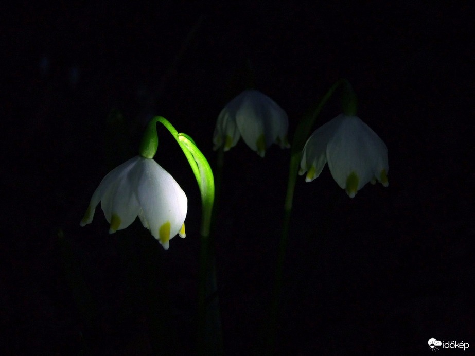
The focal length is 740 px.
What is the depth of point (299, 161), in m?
0.193
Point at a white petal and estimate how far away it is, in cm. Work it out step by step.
Pixel: (159, 197)
Opposite edges: (143, 158), (175, 234)
Apparent size = sqrt((175 - 143)^2 + (234 - 158)^2) = 82 px
Real size ≈ 1.9 cm
Depth = focal length * real size / apparent size = 740 * 1.9 / 82 = 17.1 cm
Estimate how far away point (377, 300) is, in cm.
24.0
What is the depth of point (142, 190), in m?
0.169
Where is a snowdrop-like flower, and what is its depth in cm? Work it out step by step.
Pixel: (141, 199)
Opposite edges: (98, 187), (185, 212)
Apparent size = sqrt((185 - 98)^2 + (212 - 187)^2) = 91 px
Real size ≈ 2.1 cm
Depth = focal length * real size / apparent size = 740 * 2.1 / 91 = 17.1 cm
